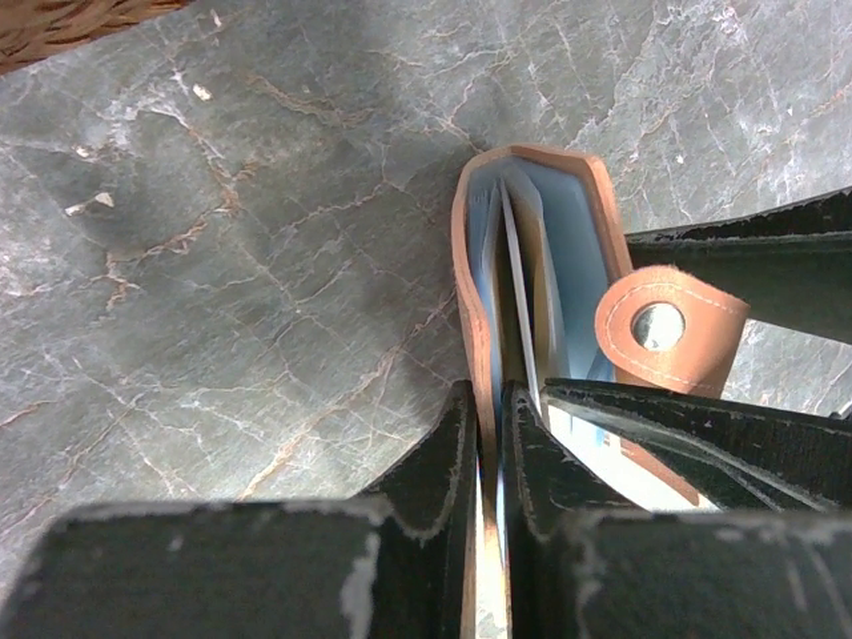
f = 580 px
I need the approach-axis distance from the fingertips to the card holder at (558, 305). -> About 0.006 metres, forward only.
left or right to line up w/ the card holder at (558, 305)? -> Pretty sure it's right.
